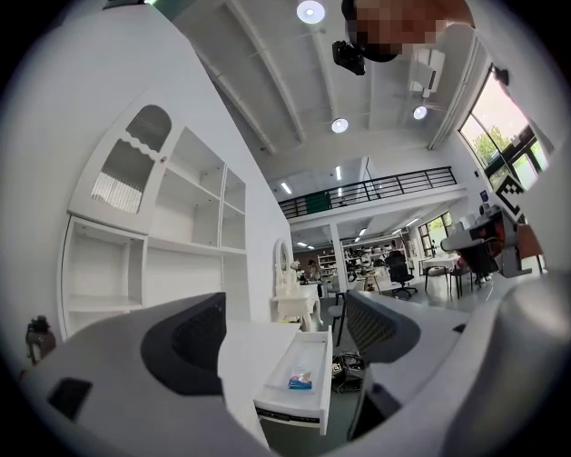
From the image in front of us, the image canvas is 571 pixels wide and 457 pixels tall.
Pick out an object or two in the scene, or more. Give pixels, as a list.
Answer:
- packet (301, 382)

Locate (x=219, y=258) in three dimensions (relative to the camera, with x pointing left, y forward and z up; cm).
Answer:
(54.0, 104.0, -24.4)

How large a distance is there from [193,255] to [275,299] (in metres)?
1.135

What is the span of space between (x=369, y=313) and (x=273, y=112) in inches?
223.71

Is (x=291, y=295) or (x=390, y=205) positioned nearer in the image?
(x=291, y=295)

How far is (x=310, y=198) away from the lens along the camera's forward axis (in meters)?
5.038

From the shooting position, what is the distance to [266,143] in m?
4.956

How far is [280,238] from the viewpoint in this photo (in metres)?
2.224

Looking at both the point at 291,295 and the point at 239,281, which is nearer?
the point at 239,281

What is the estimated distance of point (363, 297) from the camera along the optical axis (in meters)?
0.071

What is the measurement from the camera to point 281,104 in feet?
12.061

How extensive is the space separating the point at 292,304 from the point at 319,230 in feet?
13.235

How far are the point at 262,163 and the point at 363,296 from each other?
6323 mm

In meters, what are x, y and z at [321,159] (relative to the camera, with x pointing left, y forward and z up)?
(-1.423, 4.948, 2.726)

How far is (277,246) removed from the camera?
2.017 metres

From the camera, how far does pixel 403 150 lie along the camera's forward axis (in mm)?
4066

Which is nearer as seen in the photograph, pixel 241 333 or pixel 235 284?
pixel 241 333

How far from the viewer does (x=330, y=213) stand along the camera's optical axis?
4342 millimetres
